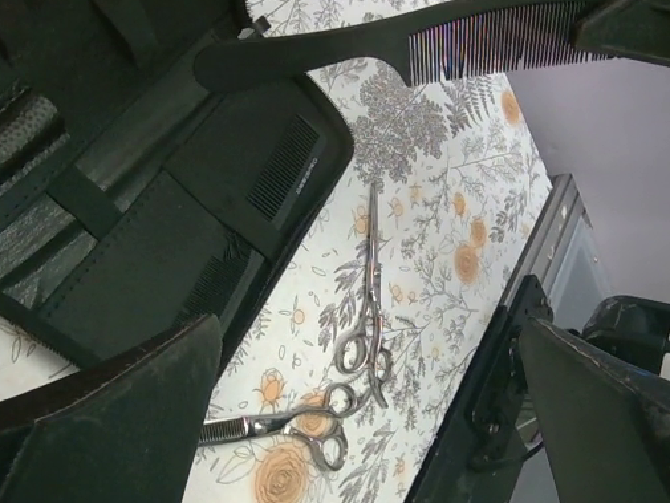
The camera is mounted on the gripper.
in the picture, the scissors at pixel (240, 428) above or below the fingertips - Below
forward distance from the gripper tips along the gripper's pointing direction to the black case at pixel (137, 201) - 10.4 cm
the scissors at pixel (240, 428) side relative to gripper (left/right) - Left
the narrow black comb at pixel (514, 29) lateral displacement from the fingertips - Right 6.3 cm
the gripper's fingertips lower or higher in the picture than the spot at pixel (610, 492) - Higher
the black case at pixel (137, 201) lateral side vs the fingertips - Left
